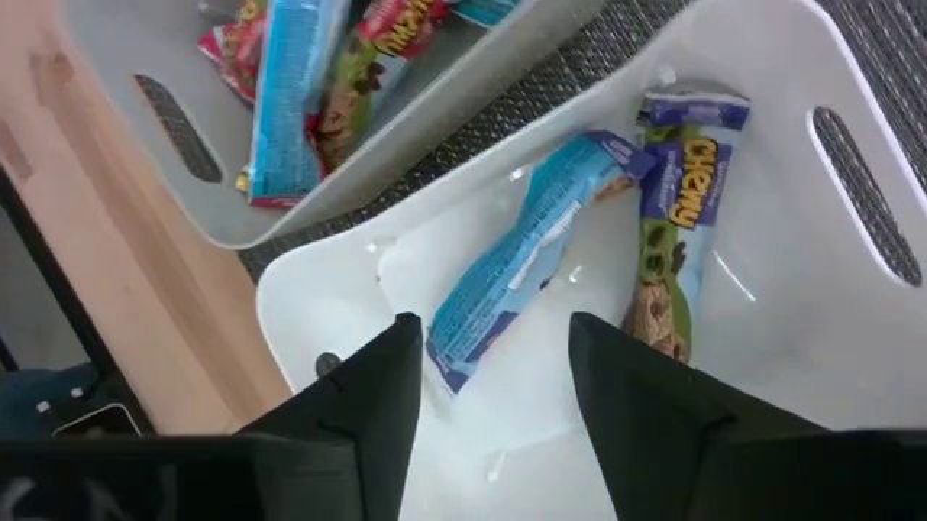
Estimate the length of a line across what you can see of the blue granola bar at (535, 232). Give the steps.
Real size ≈ 12.5 cm
Opposite edges: (430, 356), (618, 136)
Size in the image = √((618 − 430)² + (356 − 136)²) = 289 px
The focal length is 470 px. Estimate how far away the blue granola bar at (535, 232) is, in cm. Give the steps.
Depth = focal length × real size / size in the image = 470 × 12.5 / 289 = 20.3 cm
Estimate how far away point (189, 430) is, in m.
0.307
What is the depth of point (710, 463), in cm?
5.9
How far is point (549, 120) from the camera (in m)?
0.160
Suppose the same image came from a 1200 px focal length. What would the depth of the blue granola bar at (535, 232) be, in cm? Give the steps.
Depth = focal length × real size / size in the image = 1200 × 12.5 / 289 = 51.9 cm
